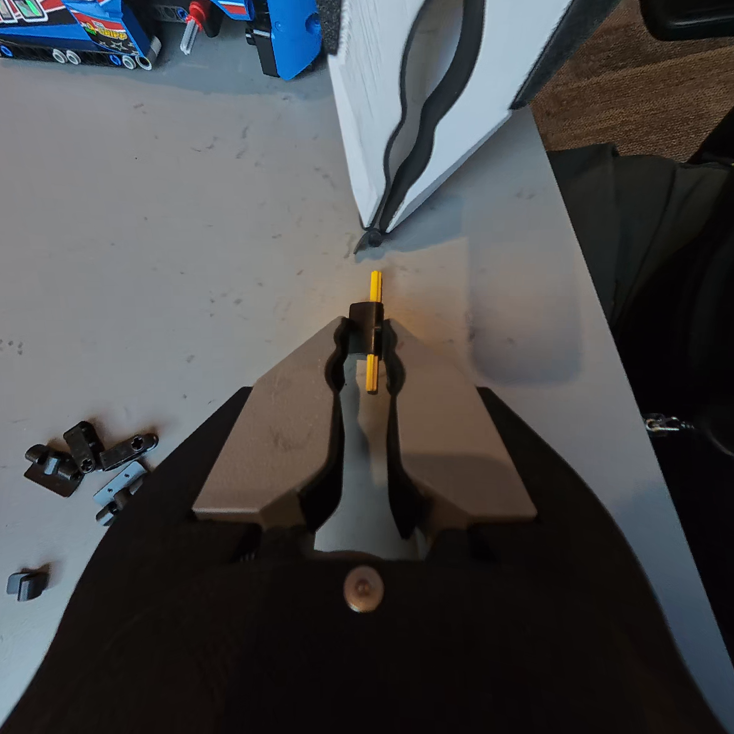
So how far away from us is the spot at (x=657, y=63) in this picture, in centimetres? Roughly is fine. 91 centimetres.
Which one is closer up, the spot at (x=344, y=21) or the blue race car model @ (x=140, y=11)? The spot at (x=344, y=21).
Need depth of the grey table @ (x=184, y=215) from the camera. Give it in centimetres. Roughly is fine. 17 centimetres.
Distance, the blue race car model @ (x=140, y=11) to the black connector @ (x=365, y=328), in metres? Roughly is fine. 0.20 metres.
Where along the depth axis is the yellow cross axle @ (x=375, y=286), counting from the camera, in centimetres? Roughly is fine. 15 centimetres.
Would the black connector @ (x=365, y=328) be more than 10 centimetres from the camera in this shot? Yep.
